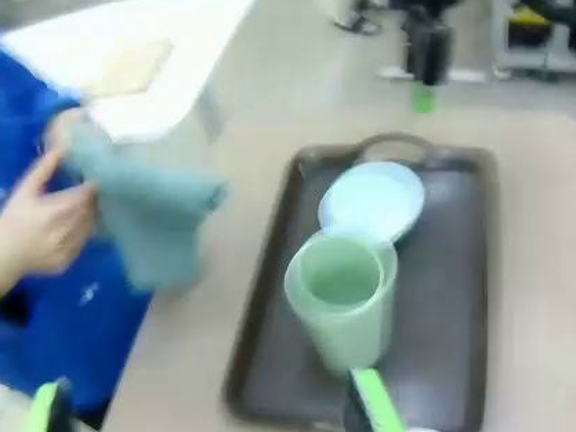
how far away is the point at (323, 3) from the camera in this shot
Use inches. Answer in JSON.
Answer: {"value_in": 109.1}
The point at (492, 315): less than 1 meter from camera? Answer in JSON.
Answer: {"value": true}
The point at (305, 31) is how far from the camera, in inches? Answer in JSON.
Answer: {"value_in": 102.9}
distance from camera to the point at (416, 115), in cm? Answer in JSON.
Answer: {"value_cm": 77.3}
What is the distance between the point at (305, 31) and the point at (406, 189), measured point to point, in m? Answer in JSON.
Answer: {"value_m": 2.223}
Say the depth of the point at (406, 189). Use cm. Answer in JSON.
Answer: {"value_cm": 61.5}
